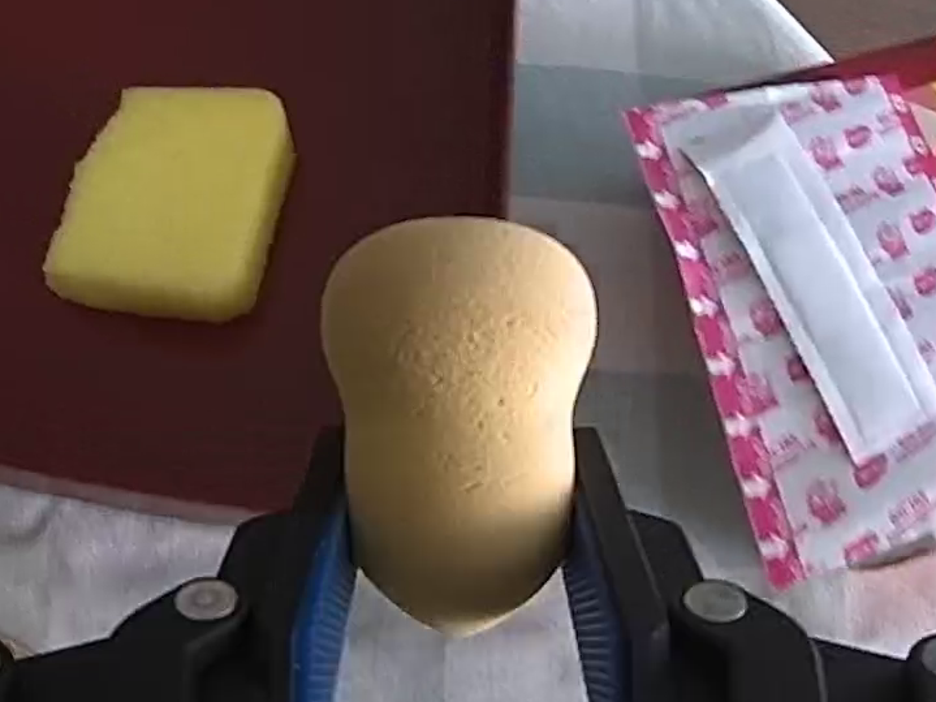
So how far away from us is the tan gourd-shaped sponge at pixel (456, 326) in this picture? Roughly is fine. roughly 0.10 m
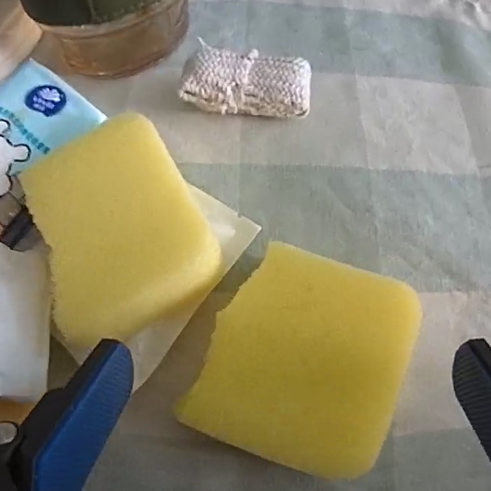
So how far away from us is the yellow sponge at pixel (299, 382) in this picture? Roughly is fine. roughly 0.12 m
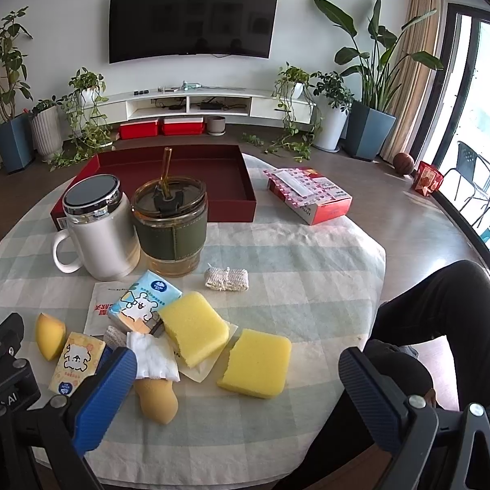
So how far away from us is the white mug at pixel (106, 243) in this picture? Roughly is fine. roughly 0.26 m
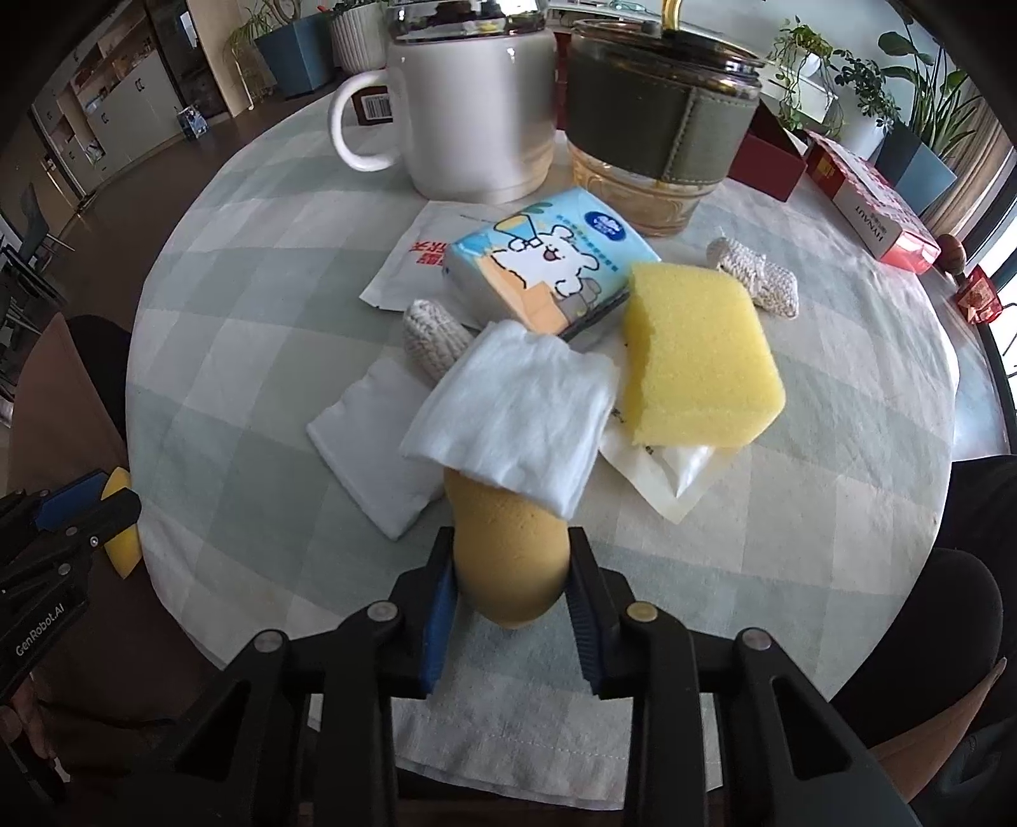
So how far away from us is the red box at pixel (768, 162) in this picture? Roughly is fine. roughly 0.18 m
